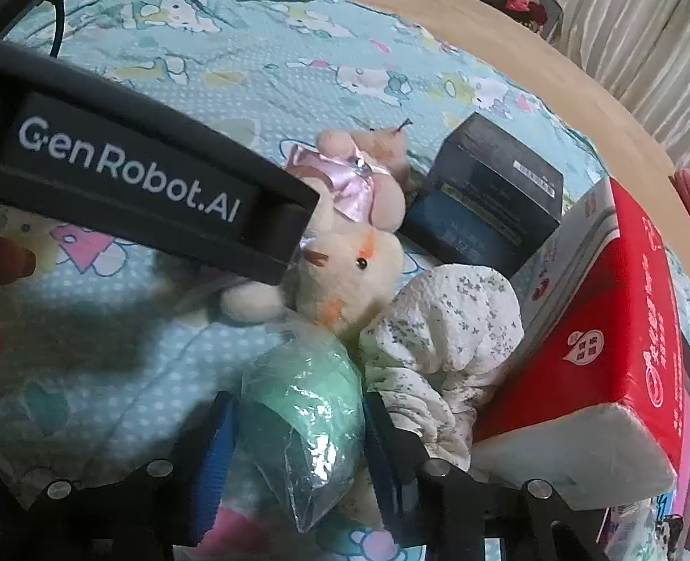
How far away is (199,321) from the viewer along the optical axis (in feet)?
0.453

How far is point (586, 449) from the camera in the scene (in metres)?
0.094

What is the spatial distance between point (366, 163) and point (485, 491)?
0.164 metres

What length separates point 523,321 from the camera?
0.585 ft

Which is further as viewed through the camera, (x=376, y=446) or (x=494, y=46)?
(x=494, y=46)

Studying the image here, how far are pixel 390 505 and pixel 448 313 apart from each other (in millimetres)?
65

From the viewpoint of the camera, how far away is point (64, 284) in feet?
0.413

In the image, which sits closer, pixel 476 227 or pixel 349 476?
pixel 349 476

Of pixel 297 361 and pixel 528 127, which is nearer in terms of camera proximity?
pixel 297 361

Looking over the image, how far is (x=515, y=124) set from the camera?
362 mm

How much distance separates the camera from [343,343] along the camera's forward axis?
13.5 centimetres

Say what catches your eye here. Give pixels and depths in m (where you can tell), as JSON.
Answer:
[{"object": "clear plastic bag", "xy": [309, 416]}, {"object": "pink-dress bear", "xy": [354, 183], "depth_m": 0.173}, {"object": "floral cloth", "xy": [445, 342], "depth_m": 0.114}]

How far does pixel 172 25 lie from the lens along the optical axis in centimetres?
27.8

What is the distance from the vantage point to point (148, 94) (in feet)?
0.672

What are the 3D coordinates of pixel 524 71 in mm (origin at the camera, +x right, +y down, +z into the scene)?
(355, -403, 524)

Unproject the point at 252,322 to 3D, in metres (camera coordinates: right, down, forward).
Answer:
(-0.039, 0.018, 0.144)

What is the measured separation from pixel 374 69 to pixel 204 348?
30.5cm

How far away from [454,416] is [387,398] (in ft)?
0.104
